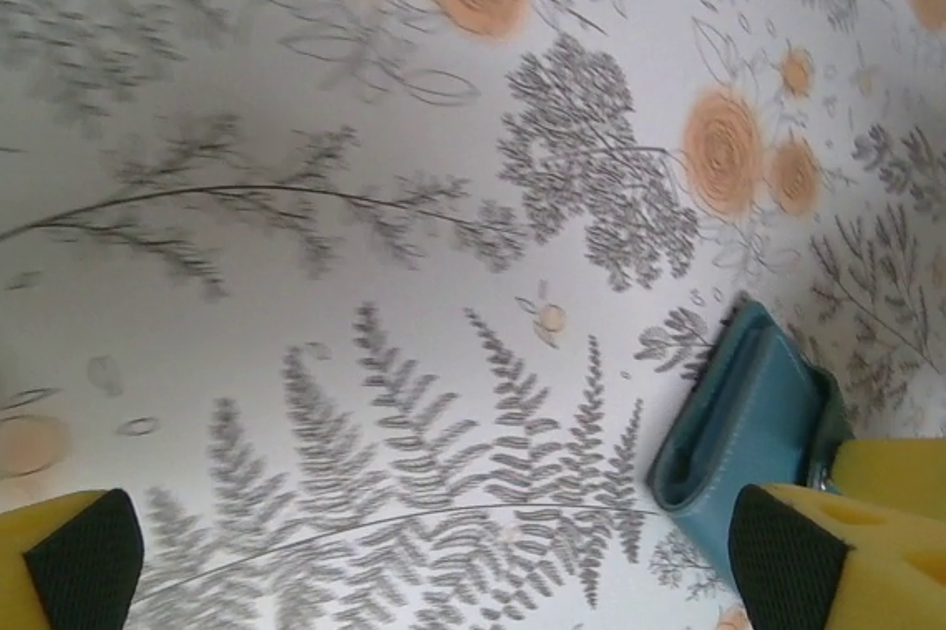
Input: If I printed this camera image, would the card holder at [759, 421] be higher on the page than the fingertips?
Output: yes
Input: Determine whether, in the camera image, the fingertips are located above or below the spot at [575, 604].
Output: above
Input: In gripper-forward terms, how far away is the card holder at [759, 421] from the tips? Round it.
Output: about 9 cm
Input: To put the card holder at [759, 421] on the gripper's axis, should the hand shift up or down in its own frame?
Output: down
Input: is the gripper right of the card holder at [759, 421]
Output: no
